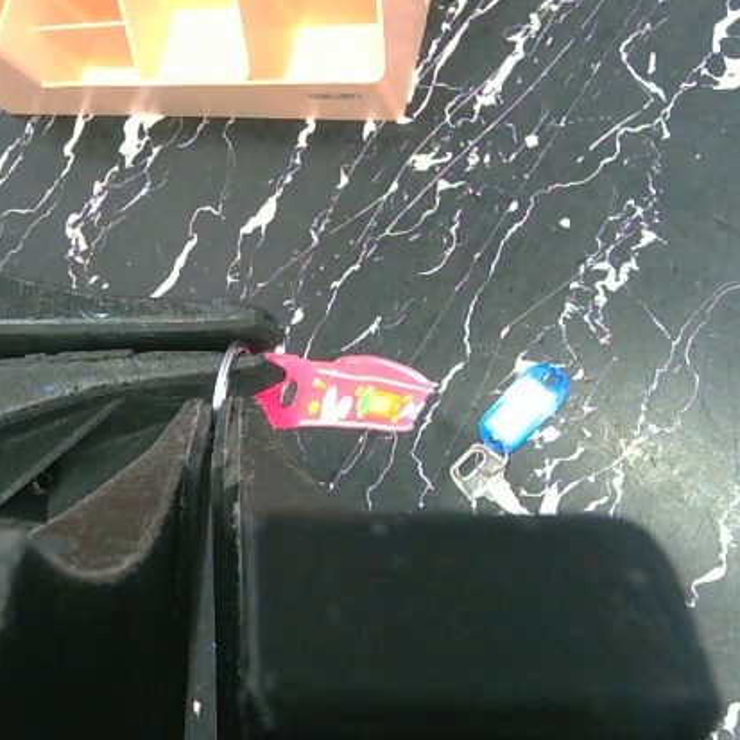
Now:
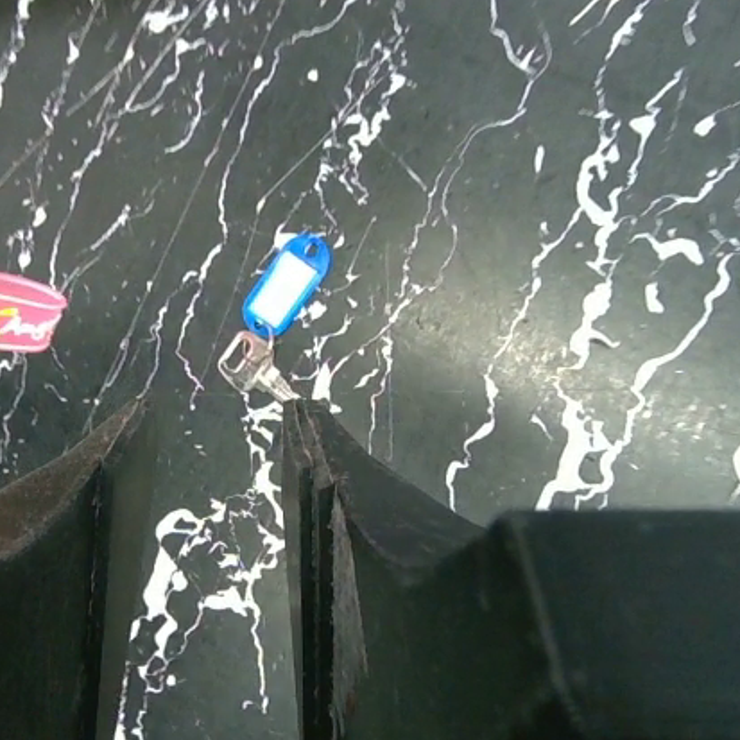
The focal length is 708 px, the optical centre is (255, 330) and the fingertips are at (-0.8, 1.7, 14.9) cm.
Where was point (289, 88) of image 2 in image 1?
[541, 232]
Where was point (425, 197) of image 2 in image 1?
[668, 345]
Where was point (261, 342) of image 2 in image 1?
[494, 456]
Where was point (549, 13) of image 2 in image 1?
out of view
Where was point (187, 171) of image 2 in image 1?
[437, 293]
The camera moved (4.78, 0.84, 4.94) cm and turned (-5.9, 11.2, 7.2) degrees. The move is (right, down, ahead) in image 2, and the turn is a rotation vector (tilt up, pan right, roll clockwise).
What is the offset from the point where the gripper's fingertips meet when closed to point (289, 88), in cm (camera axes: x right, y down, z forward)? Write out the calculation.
Match in image 1: (541, 232)
Lens distortion: small
Without the rotation = (541, 232) rotated by (5.9, -11.2, -7.2) degrees = (376, 138)
Parallax in x = 376 - 289 = 87 px
Pixels from centre = 376 - 255 = 121 px
Depth = (focal length · move right - pixels from centre · move ahead) / parallax = (708 · 4.78 - 121 · 4.94) / 87 = (3384.24 - 597.74) / 87 = 2786.5 / 87 = 32.0 cm
Right of the camera = (x - centre x) · depth / focal length = (289 - 255) · 32.0 / 708 = 1.5 cm
Down from the camera = (y - centre y) · depth / focal length = (88 - 330) · 32.0 / 708 = -10.9 cm
Offset = (right, down, depth) - fingertips = (1.5, -10.9, 32.0) - (-0.8, 1.7, 14.9) = (2.3, -12.6, 17.1) cm
Between the fingers? no
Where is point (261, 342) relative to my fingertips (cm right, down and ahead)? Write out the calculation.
Match in image 1: (494, 456)
Lens distortion: small
Without the rotation = (494, 456) rotated by (5.9, -11.2, -7.2) degrees = (355, 357)
Parallax in x = 355 - 261 = 94 px
Pixels from centre = 355 - 255 = 100 px
Depth = (focal length · move right - pixels from centre · move ahead) / parallax = (708 · 4.78 - 100 · 4.94) / 94 = (3384.24 - 494) / 94 = 2890.24 / 94 = 30.7 cm
Right of the camera = (x - centre x) · depth / focal length = (261 - 255) · 30.7 / 708 = 0.3 cm
Down from the camera = (y - centre y) · depth / focal length = (342 - 330) · 30.7 / 708 = 0.5 cm
Offset = (right, down, depth) - fingertips = (0.3, 0.5, 30.7) - (-0.8, 1.7, 14.9) = (1.1, -1.2, 15.8) cm
Between the fingers? no
